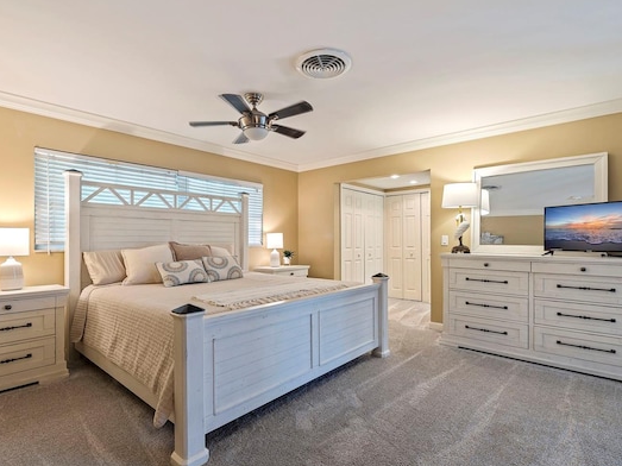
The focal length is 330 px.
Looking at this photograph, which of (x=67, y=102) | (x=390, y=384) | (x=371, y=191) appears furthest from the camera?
(x=371, y=191)

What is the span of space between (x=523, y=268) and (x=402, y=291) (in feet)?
11.3

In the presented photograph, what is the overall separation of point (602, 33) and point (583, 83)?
2.58ft

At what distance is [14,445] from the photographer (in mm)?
1893

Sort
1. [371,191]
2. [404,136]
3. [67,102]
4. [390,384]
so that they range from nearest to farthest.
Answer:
1. [390,384]
2. [67,102]
3. [404,136]
4. [371,191]

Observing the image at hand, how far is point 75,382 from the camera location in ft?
8.94

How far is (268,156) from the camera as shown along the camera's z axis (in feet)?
16.6

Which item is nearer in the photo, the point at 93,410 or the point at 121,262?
the point at 93,410

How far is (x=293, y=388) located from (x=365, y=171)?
3.41 metres

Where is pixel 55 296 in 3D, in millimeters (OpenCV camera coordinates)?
(-2137, 536, 2804)

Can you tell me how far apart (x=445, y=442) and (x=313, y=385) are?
1056mm

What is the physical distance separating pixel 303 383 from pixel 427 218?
179 inches

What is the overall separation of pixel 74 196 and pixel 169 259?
1.03m

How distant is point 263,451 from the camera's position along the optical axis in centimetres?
181

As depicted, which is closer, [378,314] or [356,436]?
[356,436]

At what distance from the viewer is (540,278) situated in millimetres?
3022

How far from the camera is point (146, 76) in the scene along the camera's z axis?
2601 mm

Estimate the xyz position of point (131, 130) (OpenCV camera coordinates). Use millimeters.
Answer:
(-1979, -1132, 3717)

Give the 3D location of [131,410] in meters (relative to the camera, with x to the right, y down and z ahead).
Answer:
(-1.22, 1.21, 2.25)

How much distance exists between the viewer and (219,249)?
3986 millimetres

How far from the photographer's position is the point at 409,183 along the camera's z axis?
20.0 feet

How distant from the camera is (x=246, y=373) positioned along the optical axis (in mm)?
2072

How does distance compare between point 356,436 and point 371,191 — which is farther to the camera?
point 371,191
